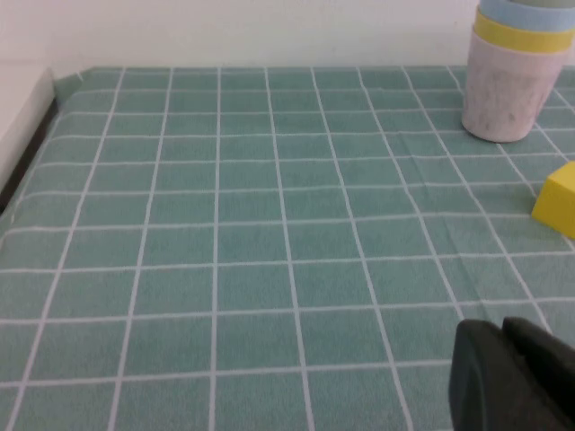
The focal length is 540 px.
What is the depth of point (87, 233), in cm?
38.6
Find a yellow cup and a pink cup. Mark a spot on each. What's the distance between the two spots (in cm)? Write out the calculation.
Yellow cup: at (496, 33), depth ≈ 43.4 cm
Pink cup: at (509, 83), depth ≈ 45.2 cm
Difference across the image ≈ 3.9 cm
Depth difference = 45.2 - 43.4 = 1.8 cm
Total distance = √(difference across the image² + depth difference²) = √(3.9² + 1.8²) = 4.3 cm
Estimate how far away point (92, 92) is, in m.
0.558
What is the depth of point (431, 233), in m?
0.397
